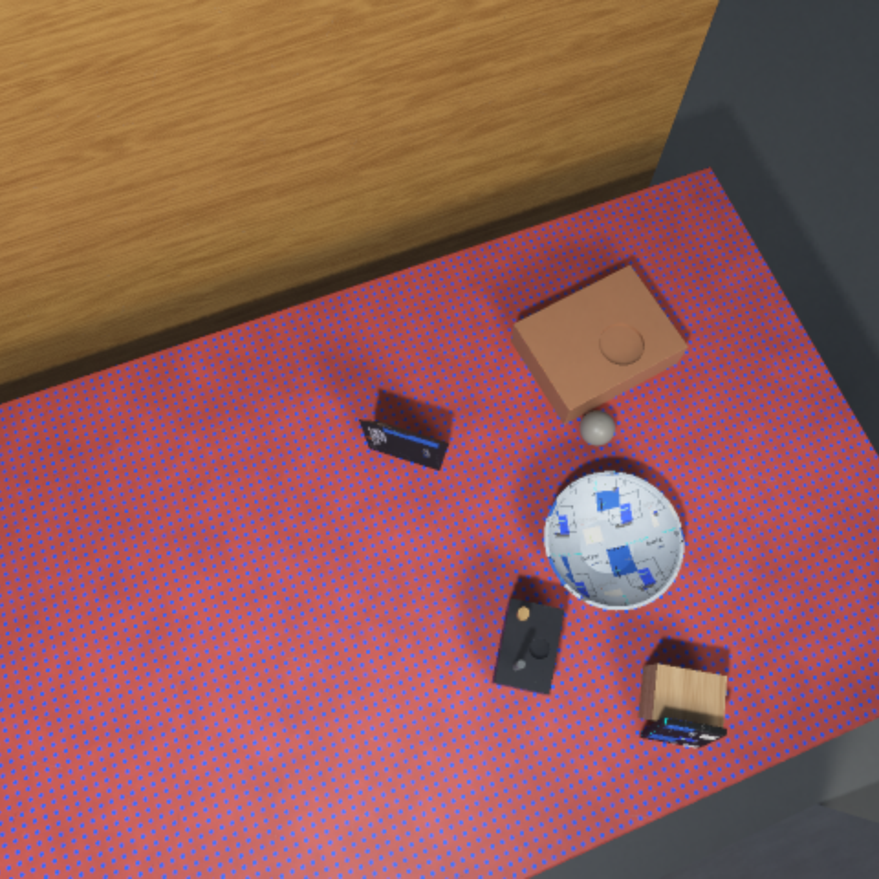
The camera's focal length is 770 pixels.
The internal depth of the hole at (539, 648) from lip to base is 0.7 cm.
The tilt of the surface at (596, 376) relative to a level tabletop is 0°.
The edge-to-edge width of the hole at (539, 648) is 2.0 cm.
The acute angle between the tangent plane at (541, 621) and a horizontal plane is 0°.
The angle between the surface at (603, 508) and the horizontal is 40°.
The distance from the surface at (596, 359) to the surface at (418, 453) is 22.4 cm.
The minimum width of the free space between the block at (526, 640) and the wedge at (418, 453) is 16.4 cm.
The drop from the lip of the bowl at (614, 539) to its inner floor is 4.1 cm.
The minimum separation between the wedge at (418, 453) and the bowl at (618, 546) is 12.9 cm.
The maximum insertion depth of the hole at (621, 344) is 0.7 cm.
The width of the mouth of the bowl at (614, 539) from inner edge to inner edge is 13.7 cm.
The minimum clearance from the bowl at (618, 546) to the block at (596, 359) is 7.5 cm.
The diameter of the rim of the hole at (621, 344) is 5.2 cm.
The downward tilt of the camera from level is 72°.
